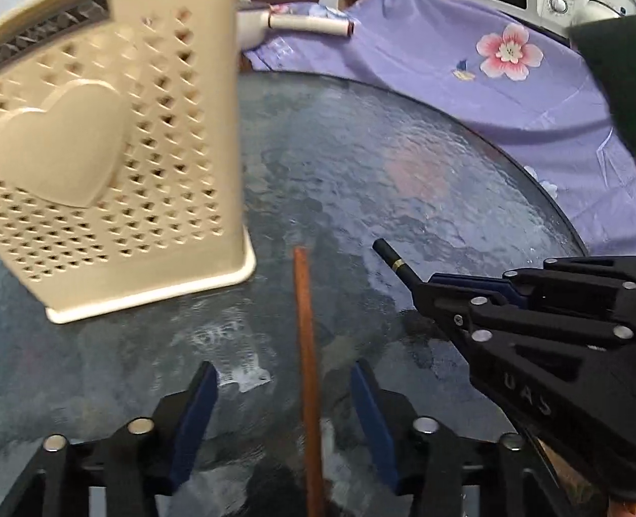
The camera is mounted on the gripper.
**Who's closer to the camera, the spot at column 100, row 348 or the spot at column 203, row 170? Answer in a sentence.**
The spot at column 203, row 170 is nearer.

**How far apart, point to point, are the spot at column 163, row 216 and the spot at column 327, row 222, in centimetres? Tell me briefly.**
approx 11.2 cm

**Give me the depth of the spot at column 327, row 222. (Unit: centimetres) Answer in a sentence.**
The spot at column 327, row 222 sits about 20.5 cm away.

